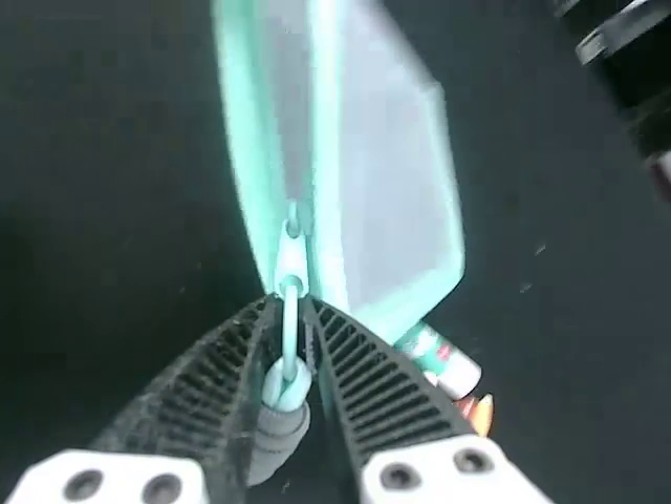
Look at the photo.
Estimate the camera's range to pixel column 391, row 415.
91 mm.
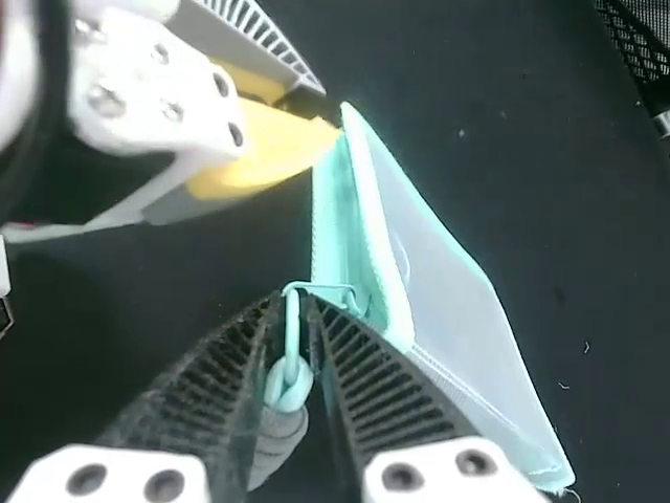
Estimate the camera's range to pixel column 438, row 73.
344 mm.
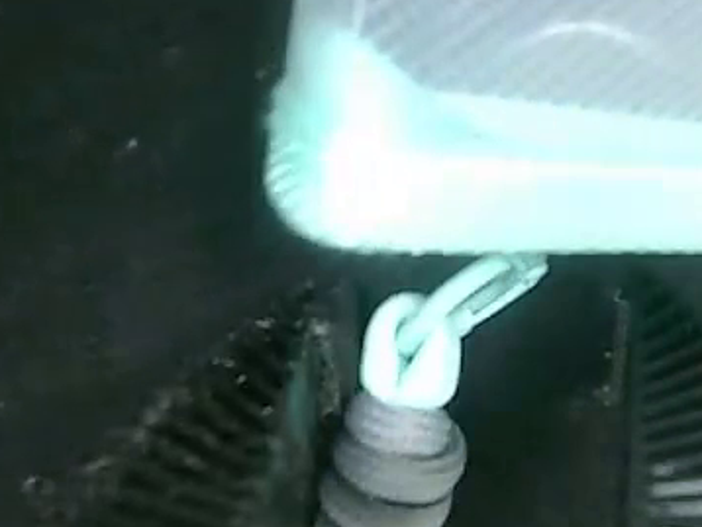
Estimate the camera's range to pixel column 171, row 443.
96 mm.
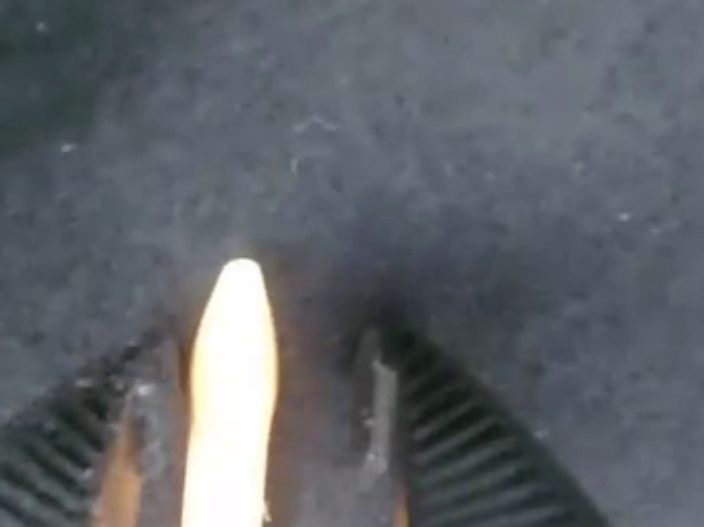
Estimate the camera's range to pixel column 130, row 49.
99 mm.
